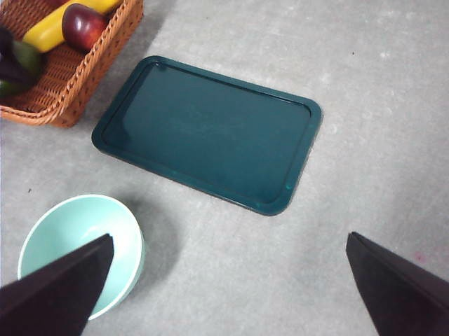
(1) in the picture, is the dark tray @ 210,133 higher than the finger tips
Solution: Yes.
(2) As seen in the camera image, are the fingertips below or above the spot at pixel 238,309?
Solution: In the camera image, the fingertips are above the spot at pixel 238,309.
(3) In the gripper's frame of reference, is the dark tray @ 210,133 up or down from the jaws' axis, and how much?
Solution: It's 1.4 in down.
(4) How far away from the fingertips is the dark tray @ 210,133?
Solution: Around 11.6 in to the dark tray @ 210,133.
